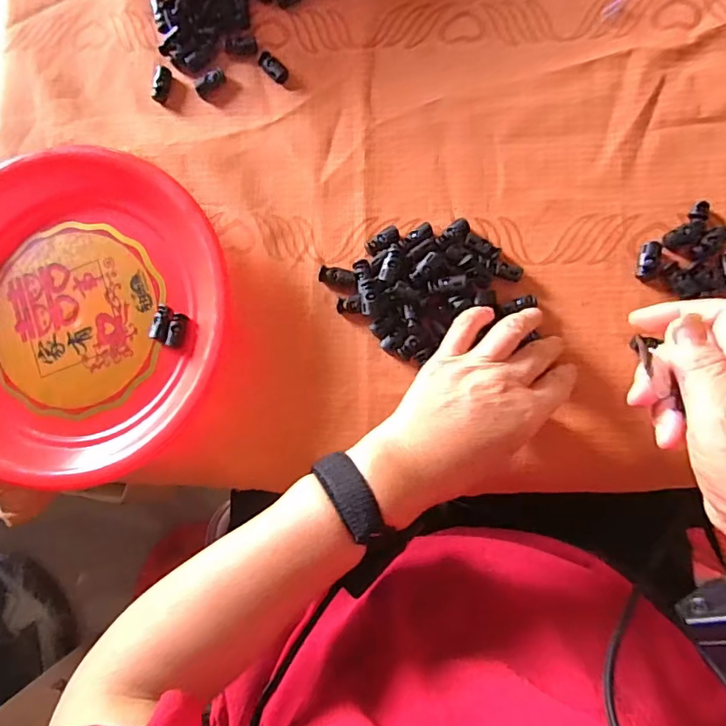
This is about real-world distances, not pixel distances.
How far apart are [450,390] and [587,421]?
0.127 m

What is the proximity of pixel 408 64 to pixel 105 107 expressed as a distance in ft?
0.852

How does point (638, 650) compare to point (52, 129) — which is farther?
point (52, 129)

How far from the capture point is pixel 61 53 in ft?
1.460

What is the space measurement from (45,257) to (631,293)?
1.503 feet

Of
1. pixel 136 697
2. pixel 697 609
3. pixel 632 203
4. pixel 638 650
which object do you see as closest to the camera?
pixel 136 697

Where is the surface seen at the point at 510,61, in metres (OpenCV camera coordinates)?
(0.112, -0.236, 0.439)

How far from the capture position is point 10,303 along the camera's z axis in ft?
1.294

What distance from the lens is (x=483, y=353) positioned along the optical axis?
0.339 m

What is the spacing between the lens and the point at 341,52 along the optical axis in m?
0.441

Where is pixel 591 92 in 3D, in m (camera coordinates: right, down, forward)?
(0.172, -0.206, 0.433)

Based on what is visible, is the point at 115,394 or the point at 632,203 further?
the point at 632,203

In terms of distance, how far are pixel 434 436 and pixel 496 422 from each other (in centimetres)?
3.8

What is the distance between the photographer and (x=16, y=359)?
15.18 inches

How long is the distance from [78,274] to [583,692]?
45.1 cm

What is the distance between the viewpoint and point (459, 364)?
1.122 ft

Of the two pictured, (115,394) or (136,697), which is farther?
(115,394)

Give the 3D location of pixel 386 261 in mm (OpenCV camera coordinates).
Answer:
(15, -75, 397)

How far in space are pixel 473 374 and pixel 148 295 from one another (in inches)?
9.98

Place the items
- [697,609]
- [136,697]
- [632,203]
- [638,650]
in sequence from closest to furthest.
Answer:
[136,697]
[697,609]
[638,650]
[632,203]

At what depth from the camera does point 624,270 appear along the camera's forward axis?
0.411m

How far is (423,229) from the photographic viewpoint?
1.347 ft

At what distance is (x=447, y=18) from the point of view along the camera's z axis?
1.470 feet
